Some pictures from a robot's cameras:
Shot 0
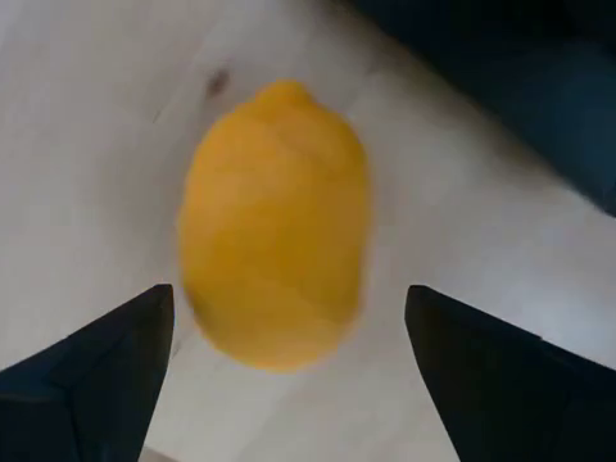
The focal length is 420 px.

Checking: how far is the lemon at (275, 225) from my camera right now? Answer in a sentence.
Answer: It's about 3.8 inches away.
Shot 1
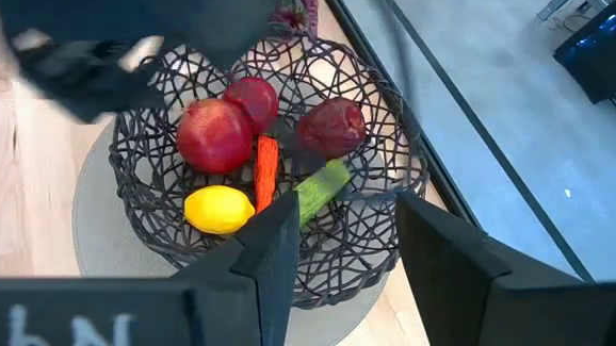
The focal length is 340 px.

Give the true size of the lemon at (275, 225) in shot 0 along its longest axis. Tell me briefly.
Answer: Best guess, 2.9 inches.
